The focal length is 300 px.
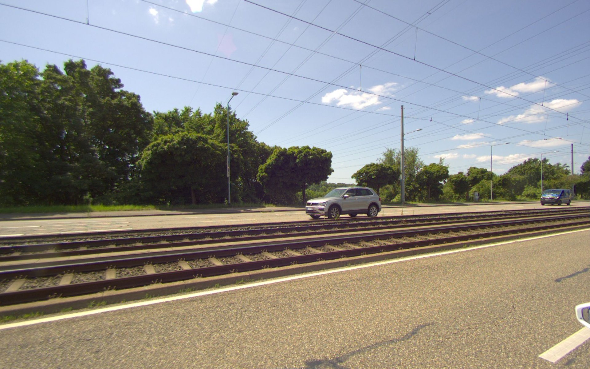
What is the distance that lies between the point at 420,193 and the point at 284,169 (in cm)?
2452

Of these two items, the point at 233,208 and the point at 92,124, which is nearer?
the point at 233,208

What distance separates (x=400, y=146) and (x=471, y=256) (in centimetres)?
3201

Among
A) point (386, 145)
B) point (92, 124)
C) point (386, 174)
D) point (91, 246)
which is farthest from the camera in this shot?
point (386, 145)

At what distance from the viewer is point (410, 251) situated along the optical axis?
690 centimetres

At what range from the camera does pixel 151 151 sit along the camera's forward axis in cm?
2213

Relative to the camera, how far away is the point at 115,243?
8.59m

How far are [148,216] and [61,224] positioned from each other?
15.4 ft

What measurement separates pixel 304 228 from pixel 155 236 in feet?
17.5

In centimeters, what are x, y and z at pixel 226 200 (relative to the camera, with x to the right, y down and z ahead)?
(-662, 123, 2853)

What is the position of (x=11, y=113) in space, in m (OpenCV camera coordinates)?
(-18.21, -4.48, 19.27)

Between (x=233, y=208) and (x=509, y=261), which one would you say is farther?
(x=233, y=208)

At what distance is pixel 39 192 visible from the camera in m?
24.3

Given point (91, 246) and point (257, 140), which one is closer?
point (91, 246)

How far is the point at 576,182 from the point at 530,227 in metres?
77.1

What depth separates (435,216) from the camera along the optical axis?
16526mm

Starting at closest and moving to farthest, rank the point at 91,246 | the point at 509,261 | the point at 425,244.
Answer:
the point at 509,261, the point at 425,244, the point at 91,246

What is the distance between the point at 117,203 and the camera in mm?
24299

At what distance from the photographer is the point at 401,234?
10.4 meters

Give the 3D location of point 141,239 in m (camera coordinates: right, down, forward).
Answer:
(-4.65, 1.51, 9.05)

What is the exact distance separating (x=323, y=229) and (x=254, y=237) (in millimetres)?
2656

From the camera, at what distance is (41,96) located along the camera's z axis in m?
22.9

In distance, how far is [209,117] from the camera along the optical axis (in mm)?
41392
